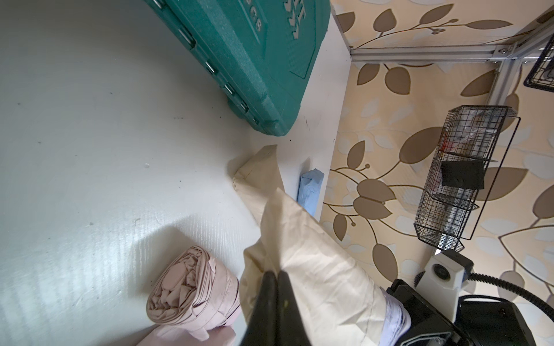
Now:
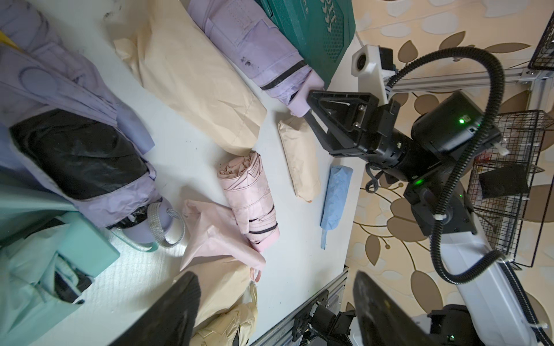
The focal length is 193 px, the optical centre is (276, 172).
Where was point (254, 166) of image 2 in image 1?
[202, 287]
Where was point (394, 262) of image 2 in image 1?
[358, 237]
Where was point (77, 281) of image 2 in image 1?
out of view
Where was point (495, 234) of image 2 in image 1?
[446, 214]
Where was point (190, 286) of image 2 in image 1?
on the gripper
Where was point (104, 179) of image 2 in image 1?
out of view
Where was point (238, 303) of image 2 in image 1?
out of view
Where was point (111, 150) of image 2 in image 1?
out of view
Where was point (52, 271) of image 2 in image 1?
out of view
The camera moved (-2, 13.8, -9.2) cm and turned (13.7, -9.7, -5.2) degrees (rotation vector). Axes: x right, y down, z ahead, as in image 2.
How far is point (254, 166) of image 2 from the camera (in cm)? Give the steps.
In image 1: (202, 287)
Lens distortion: small, but non-square pixels can throw off triangulation
Depth ≈ 24.6 cm
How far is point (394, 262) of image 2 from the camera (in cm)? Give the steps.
In image 1: (358, 237)
Lens distortion: small, but non-square pixels can throw off triangulation
Depth ≈ 73.2 cm
